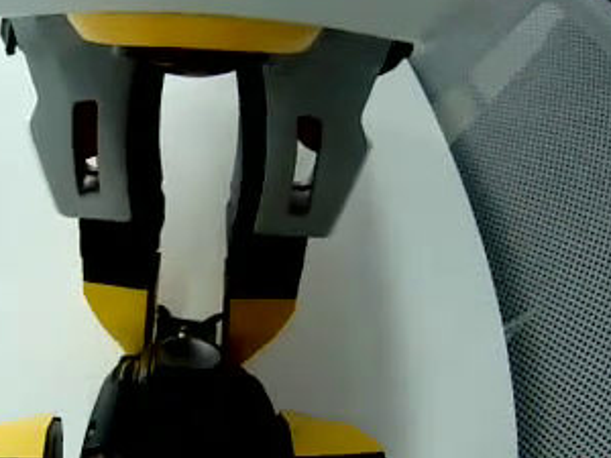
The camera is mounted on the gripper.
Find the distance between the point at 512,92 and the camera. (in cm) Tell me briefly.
In camera coordinates, the point at 512,92 has a depth of 29.3 centimeters.
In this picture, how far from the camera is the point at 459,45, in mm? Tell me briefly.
The point at 459,45 sits 321 millimeters from the camera.
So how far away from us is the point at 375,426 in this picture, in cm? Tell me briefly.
The distance between the lens and the point at 375,426 is 17.3 centimeters.
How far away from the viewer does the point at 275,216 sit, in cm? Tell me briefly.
The z-distance from the camera to the point at 275,216 is 11.8 centimeters.
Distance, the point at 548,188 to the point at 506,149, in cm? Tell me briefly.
The 3D distance between the point at 548,188 and the point at 506,149 comes to 4.8 centimeters.
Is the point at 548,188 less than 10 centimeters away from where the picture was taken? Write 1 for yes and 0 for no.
0
